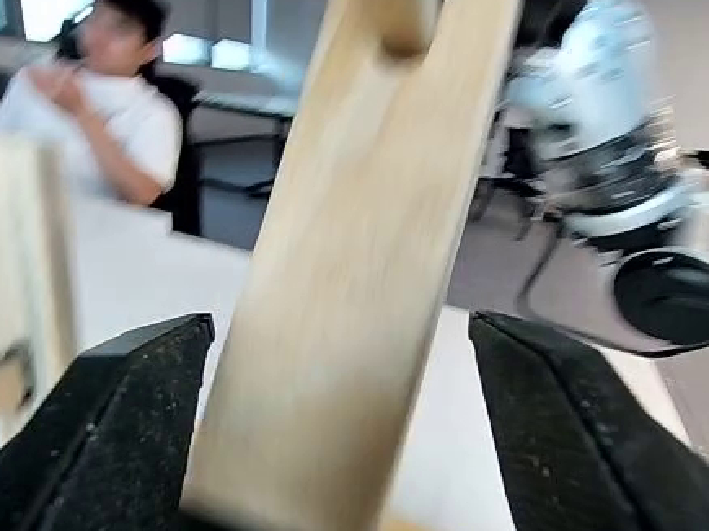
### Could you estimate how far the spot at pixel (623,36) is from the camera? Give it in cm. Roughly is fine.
26 centimetres.

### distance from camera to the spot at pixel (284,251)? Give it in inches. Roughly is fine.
4 inches.

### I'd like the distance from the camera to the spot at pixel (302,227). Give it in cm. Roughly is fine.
11 centimetres.

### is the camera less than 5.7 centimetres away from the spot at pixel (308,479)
No.

